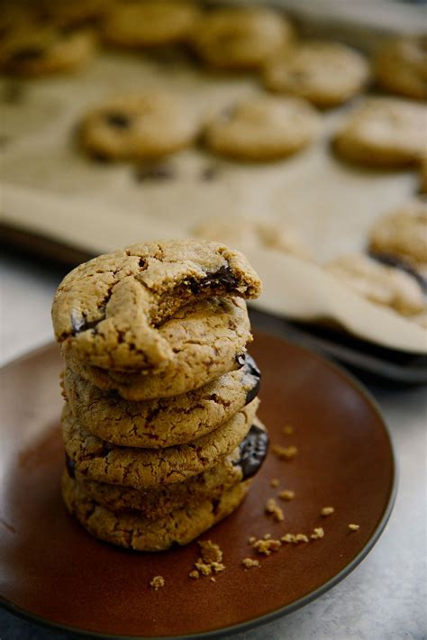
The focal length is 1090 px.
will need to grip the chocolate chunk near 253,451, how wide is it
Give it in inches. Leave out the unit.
0.4
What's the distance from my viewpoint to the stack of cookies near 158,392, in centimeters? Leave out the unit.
36.8
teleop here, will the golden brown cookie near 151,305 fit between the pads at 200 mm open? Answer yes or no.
Yes
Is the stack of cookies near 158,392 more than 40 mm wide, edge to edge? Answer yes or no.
Yes
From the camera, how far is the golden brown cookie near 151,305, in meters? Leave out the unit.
0.370
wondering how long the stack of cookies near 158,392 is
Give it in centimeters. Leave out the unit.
10.8
